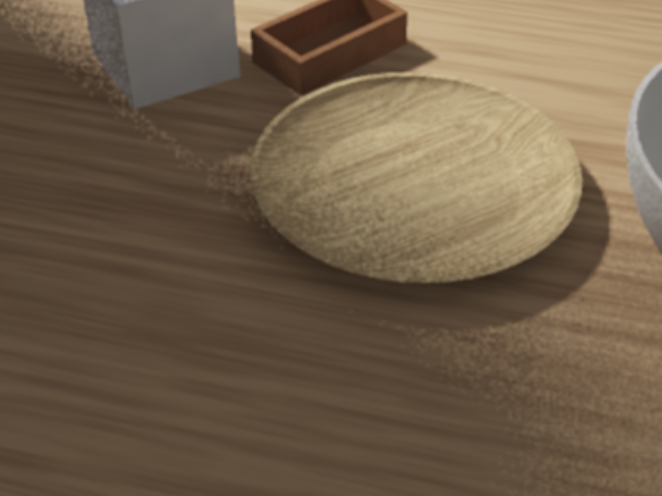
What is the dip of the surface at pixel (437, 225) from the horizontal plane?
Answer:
0°
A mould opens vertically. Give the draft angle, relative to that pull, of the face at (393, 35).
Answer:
0°
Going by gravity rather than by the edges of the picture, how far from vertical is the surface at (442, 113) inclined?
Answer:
69°
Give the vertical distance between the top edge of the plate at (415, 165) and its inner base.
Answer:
1 centimeter
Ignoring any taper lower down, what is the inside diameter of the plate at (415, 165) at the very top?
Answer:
14 centimeters
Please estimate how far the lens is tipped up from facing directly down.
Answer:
47°
